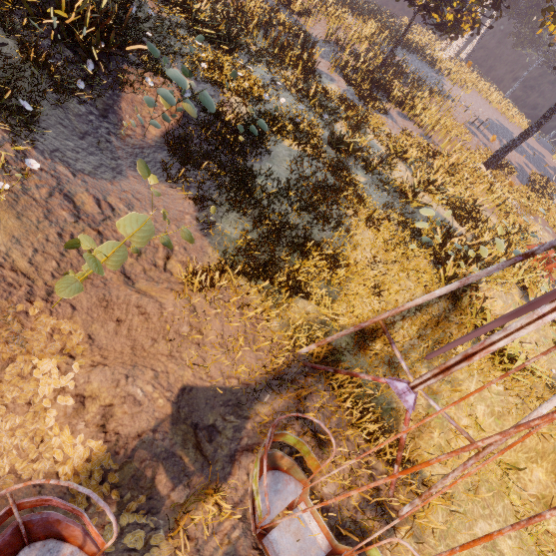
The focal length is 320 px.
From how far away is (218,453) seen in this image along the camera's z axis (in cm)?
477

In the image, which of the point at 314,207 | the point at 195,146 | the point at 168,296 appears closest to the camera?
the point at 168,296

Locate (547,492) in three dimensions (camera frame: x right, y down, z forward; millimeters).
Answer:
(5623, 4470, 6534)

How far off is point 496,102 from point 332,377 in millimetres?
51370

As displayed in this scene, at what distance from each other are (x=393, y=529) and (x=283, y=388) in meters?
2.68

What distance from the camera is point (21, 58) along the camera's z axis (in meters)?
6.64

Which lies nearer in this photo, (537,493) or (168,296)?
(168,296)

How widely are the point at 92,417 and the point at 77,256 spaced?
9.20ft

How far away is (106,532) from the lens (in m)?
3.96

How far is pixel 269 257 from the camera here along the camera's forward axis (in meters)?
8.53

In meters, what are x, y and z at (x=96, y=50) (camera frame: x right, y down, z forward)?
(-4.61, -5.79, 8.24)

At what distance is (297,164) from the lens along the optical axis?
38.1 ft

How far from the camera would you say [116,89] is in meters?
8.89

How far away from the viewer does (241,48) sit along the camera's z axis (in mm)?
15742

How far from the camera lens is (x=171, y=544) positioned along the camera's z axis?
3.92 metres

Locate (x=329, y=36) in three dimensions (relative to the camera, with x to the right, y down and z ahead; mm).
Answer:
(3947, -18238, 24123)

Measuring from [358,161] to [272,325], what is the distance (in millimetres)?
10412

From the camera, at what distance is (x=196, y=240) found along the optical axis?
25.8ft

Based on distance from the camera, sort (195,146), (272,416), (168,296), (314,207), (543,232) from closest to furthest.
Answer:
1. (272,416)
2. (168,296)
3. (195,146)
4. (314,207)
5. (543,232)

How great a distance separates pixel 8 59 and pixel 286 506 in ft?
31.1

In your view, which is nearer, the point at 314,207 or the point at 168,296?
the point at 168,296

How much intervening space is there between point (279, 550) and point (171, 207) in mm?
7154
